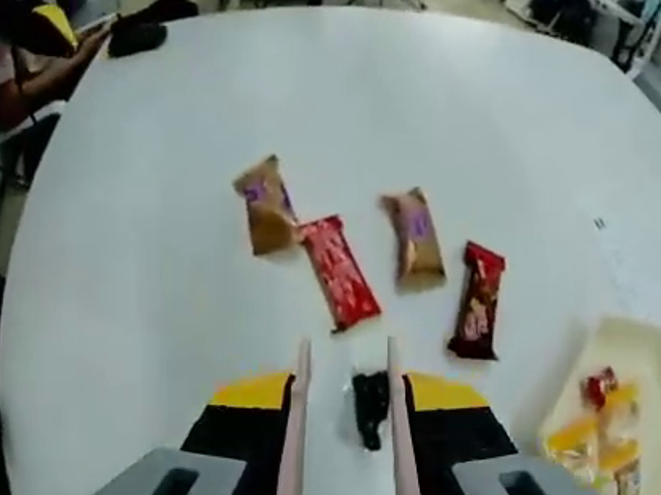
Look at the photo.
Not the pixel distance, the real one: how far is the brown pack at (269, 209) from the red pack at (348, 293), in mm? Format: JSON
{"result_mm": 78}
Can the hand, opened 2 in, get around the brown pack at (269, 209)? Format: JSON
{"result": true}
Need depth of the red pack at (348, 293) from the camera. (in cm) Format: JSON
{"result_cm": 21.7}
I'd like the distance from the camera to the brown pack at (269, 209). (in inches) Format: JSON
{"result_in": 9.1}
